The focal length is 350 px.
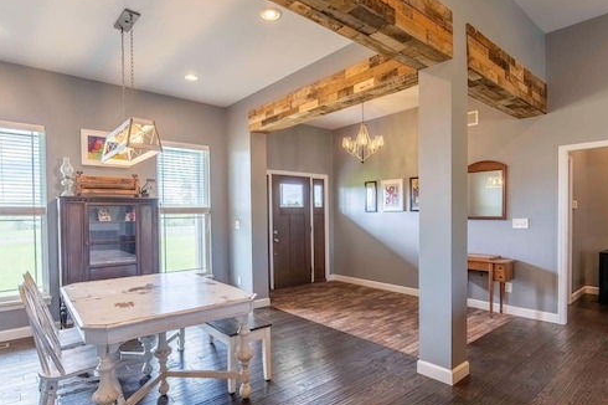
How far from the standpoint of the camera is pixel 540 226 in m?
4.21

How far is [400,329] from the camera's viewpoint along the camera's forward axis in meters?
3.86

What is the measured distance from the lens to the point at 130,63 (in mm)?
3788

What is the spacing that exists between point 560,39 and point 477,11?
192 centimetres

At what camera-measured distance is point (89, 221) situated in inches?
149

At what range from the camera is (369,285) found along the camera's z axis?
6.21 meters

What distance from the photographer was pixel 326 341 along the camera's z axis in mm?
3516

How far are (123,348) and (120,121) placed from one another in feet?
9.25

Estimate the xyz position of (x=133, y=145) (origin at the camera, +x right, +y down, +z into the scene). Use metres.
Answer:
(-1.27, -0.41, 2.56)

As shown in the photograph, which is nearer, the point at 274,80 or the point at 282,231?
the point at 274,80

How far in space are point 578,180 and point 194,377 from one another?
5.88 m

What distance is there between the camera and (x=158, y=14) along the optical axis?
2.92 metres

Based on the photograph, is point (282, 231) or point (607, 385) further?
point (282, 231)

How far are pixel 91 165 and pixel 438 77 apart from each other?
395 cm

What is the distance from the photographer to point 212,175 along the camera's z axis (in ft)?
17.1

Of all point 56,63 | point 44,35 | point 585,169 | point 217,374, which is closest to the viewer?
point 217,374

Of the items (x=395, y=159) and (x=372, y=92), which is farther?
(x=395, y=159)

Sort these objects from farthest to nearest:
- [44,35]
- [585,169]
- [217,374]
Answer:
[585,169], [44,35], [217,374]

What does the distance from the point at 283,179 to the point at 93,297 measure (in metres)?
4.16

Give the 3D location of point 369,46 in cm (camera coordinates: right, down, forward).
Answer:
(45, -107, 246)

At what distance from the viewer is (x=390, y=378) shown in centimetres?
270

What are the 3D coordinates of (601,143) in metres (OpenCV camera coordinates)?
(3.14, -0.61, 3.79)

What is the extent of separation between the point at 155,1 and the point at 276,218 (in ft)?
12.9
